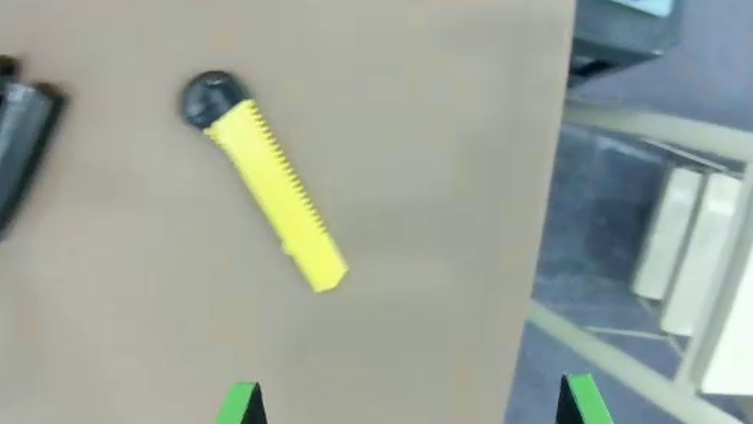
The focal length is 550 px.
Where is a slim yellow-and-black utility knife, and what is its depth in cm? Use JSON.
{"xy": [220, 108], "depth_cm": 29.0}
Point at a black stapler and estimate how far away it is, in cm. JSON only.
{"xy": [15, 115], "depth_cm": 26.3}
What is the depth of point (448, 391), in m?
0.369
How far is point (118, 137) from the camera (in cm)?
29.9
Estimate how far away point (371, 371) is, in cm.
35.8
